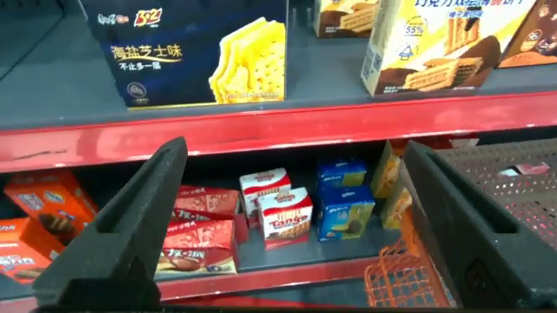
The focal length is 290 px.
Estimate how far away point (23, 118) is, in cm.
29.4
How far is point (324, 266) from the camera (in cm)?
63.0
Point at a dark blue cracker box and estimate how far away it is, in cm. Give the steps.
Position in the image: (346, 204)
Endpoints: (318, 215), (370, 211)
Span in the image = sqrt((370 - 318)^2 + (215 - 211)^2) = 52 px
Real span: about 10.7 cm
Depth = focal length * real span / span in the image = 290 * 10.7 / 52 = 59.7 cm
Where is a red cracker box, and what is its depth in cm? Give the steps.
Position in the image: (285, 207)
Endpoints: (261, 223), (311, 212)
Span in the image = sqrt((311 - 261)^2 + (223 - 212)^2) = 51 px
Real span: about 10.4 cm
Depth = focal length * real span / span in the image = 290 * 10.4 / 51 = 59.1 cm
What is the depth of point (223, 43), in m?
0.250
